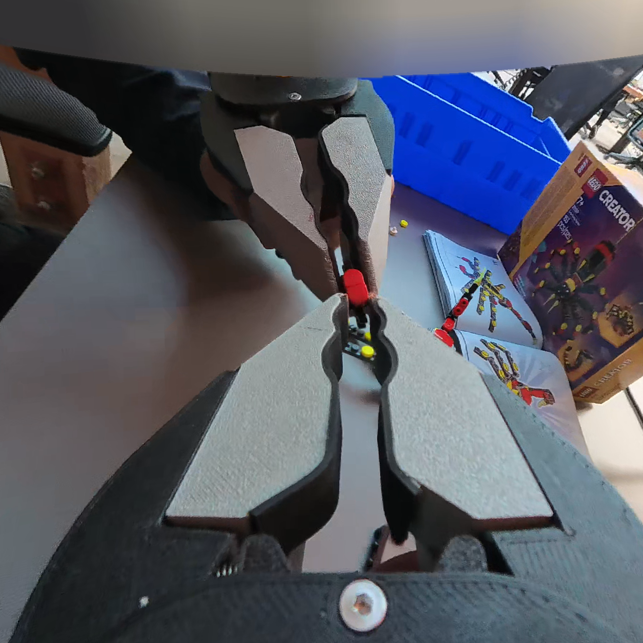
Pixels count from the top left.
For this image, determine the depth of the spot at pixel x=2, y=357.
A: 14.2 cm B: 20.3 cm
Answer: B
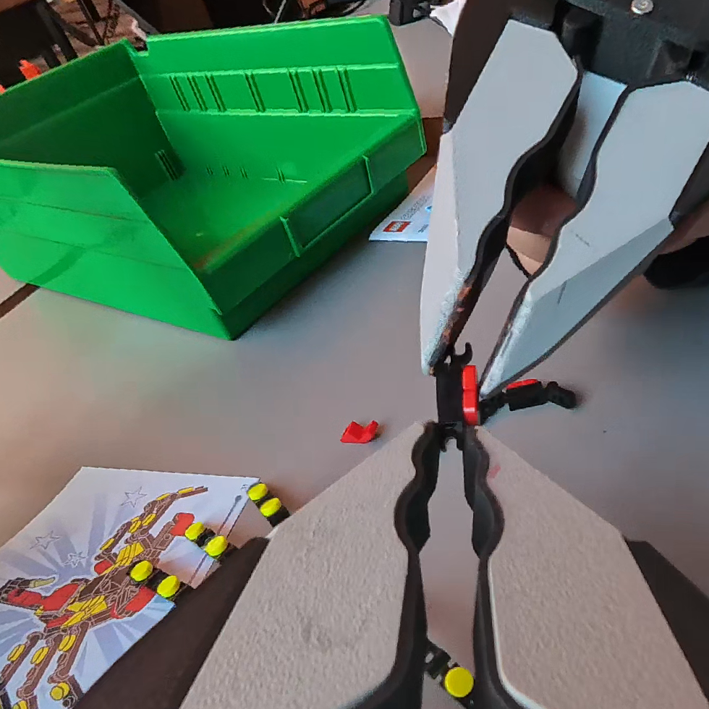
For this image, determine the depth of the spot at pixel x=618, y=365.
A: 12.4 cm B: 25.4 cm
Answer: B
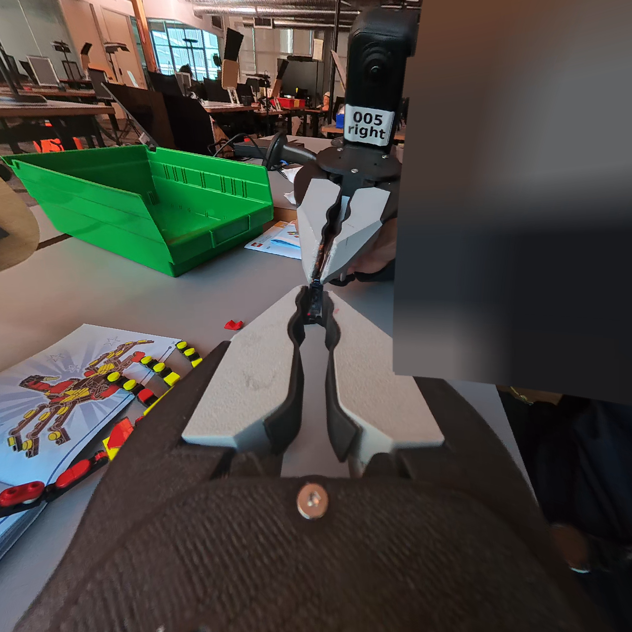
For this image, determine the depth of the spot at pixel x=22, y=259.
A: 25.2 cm B: 13.6 cm C: 7.4 cm
Answer: A
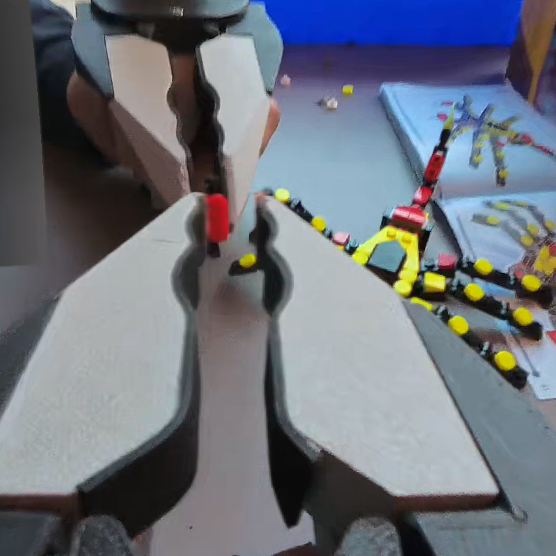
For this image, determine the depth of the spot at pixel x=504, y=180.
A: 17.3 cm B: 60.8 cm C: 32.5 cm D: 113.9 cm
Answer: C
